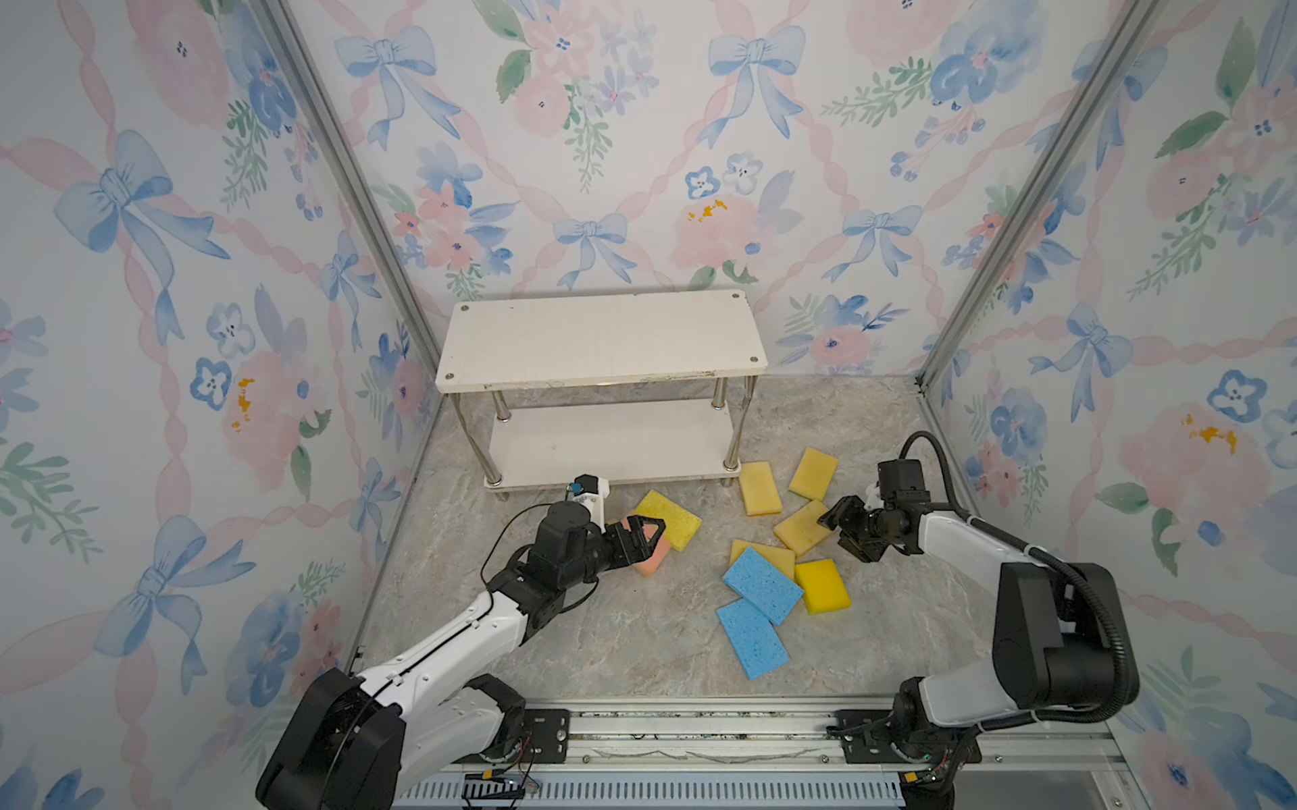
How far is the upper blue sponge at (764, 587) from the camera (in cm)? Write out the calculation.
Opposite edges: (735, 563), (792, 611)
Real span: about 12.2 cm
Span in the image = sqrt((792 - 735)^2 + (611 - 563)^2) = 75 px
Focal length: about 500 px
Depth = focal length * real span / span in the image = 500 * 12.2 / 75 = 81.3 cm
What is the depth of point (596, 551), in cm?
71.5
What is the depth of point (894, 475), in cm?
77.5
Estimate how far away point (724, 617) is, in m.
0.855
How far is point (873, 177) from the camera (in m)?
0.904
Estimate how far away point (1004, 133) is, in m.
0.843
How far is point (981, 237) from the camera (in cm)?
98.5
